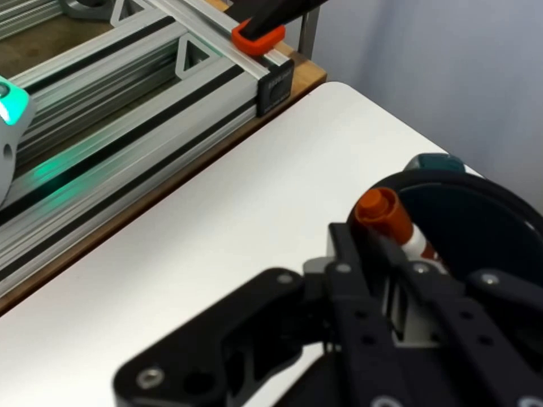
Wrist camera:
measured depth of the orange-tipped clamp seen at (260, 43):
12 inches
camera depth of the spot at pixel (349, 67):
45 inches
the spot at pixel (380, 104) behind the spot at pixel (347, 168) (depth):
32 inches
